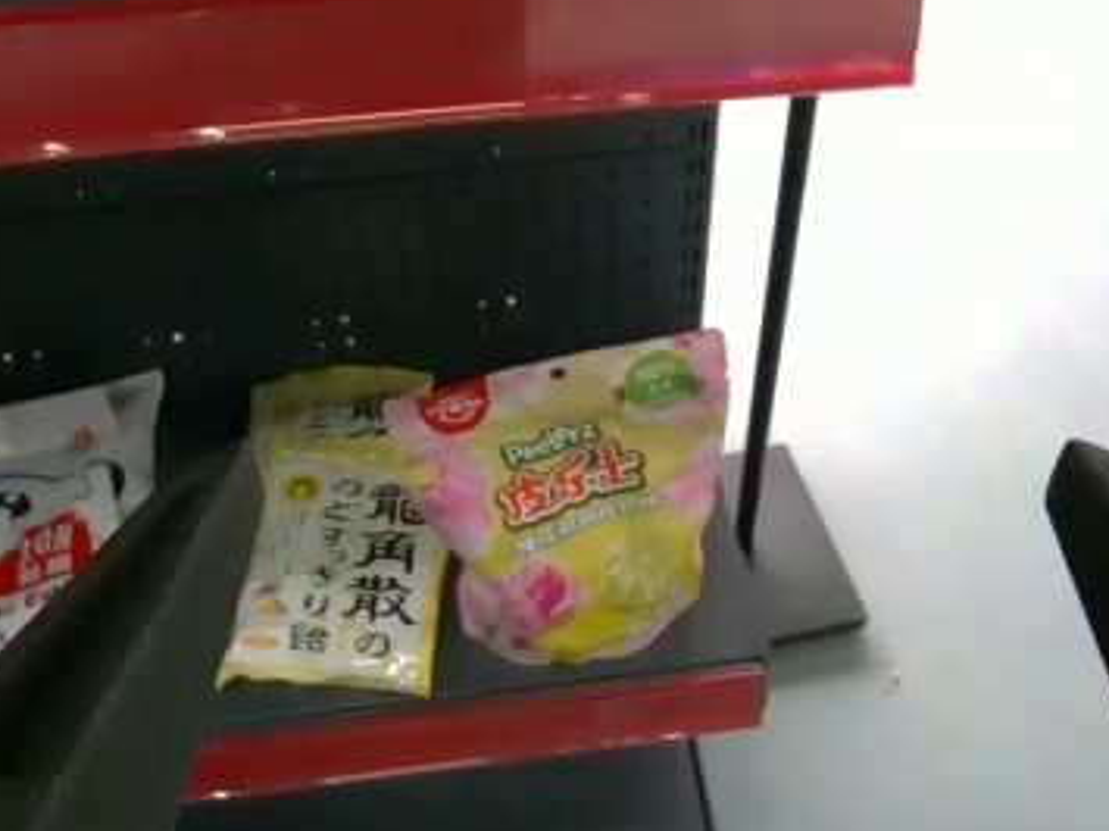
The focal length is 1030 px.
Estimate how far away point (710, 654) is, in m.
0.632
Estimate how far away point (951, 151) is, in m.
1.739
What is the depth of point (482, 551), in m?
0.554
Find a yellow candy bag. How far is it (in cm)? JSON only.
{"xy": [563, 448], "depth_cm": 53.2}
